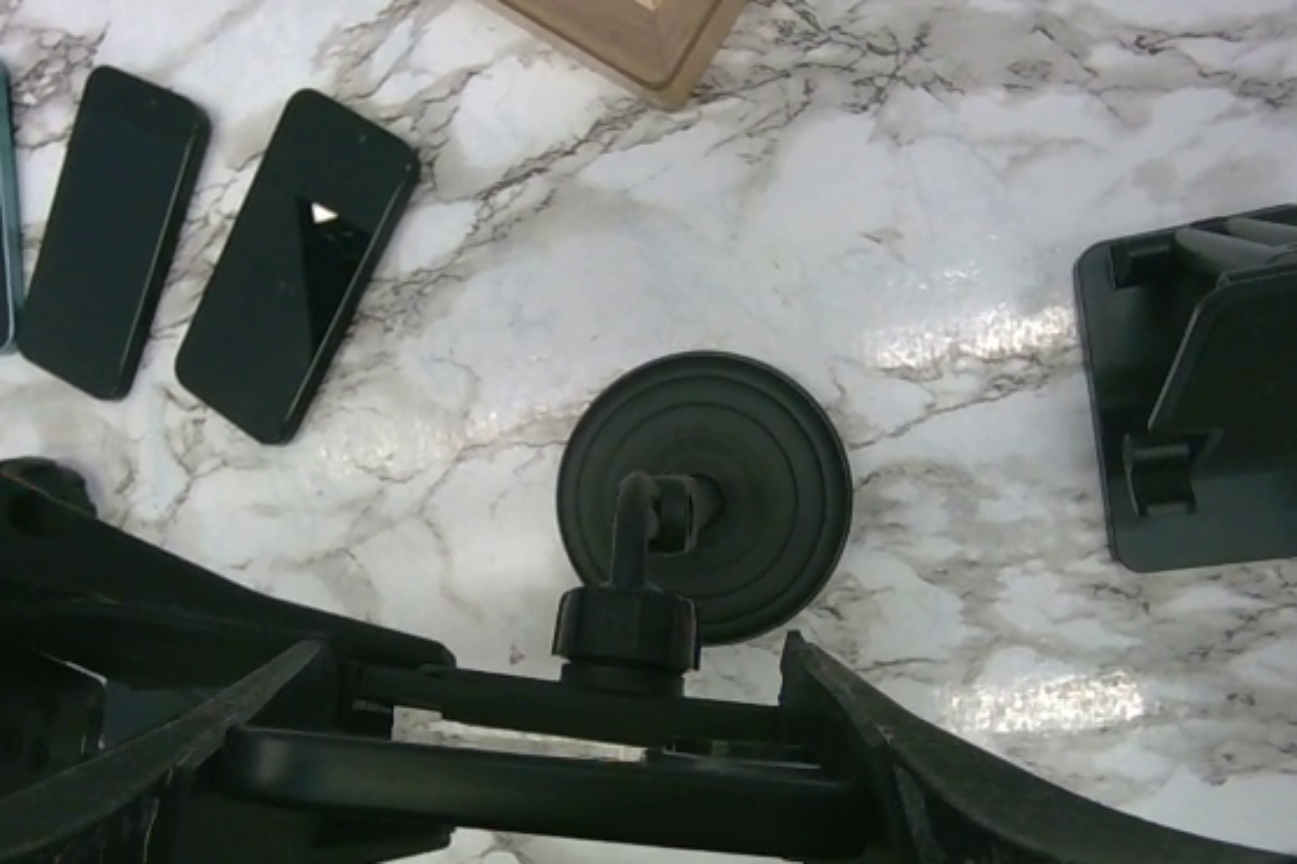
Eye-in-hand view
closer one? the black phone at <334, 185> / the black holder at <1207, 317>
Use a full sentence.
Of the black holder at <1207, 317> and the black phone at <334, 185>, the one nearer the lens is the black holder.
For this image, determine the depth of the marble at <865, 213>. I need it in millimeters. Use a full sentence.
Measured from the camera, the marble at <865, 213> is 338 millimeters away.
